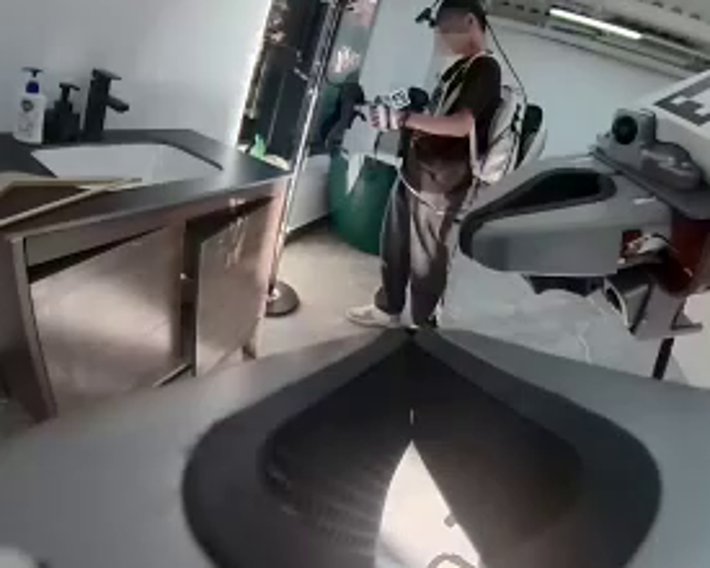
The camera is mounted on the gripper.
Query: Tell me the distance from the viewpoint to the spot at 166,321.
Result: Roughly 94.6 centimetres from the viewpoint.
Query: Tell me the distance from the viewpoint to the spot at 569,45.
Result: Roughly 307.1 centimetres from the viewpoint.
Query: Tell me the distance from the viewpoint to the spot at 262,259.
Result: Roughly 123.9 centimetres from the viewpoint.
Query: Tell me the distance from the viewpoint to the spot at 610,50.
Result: Roughly 289.0 centimetres from the viewpoint.
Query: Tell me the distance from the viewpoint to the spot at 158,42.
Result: Roughly 96.4 centimetres from the viewpoint.
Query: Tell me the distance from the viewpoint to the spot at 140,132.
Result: Roughly 106.8 centimetres from the viewpoint.
